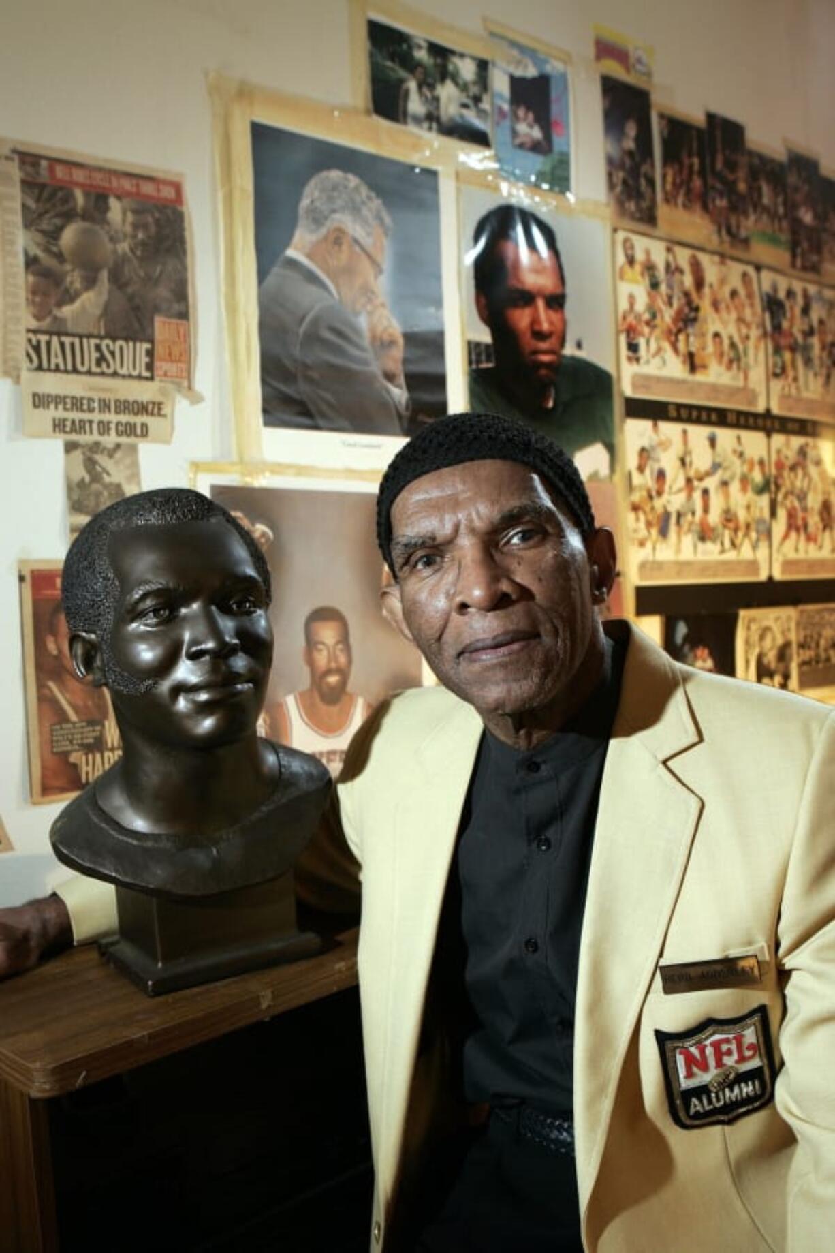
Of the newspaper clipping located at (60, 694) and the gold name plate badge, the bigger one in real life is the newspaper clipping.
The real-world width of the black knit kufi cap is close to 0.15 m.
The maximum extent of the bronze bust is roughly 0.41 m.
